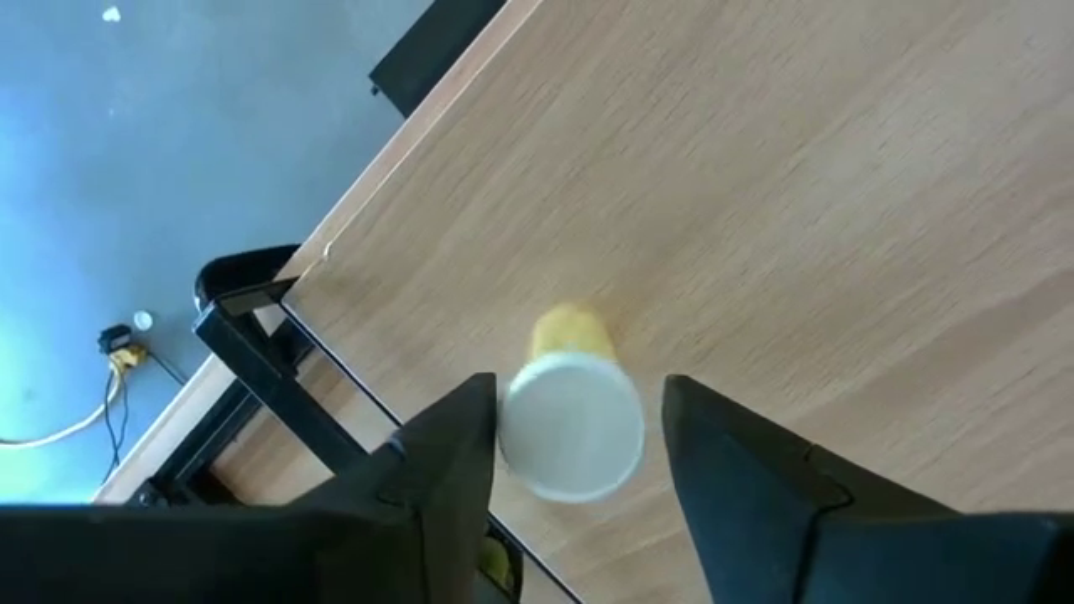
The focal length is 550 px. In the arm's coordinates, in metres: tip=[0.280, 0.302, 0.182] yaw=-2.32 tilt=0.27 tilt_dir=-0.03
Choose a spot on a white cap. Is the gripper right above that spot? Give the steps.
White cap: at (573, 418)
Going straight down, the gripper lands at: (590, 401)
Error right in the image ≈ -0.003 m
Error up in the image ≈ 0.002 m
Image right, in the arm's axes = (cos(yaw), sin(yaw)) = (cos(-2.32), sin(-2.32)) = (-0.681, -0.732)
Image up, in the arm's axes = (-sin(yaw), cos(yaw)) = (0.732, -0.681)
Move = error right × image right + error up × image up = -0.003 × (-0.681, -0.732) + 0.002 × (0.732, -0.681) = (0.004, 0.001) m
Target = tip + move = (0.280, 0.302) + (0.004, 0.001) = (0.284, 0.303) m
Length of the move = √(0.004² + 0.001²) = 0.004 m
Lined up (within 0.02 m)? 0.004 < 0.02, so yes
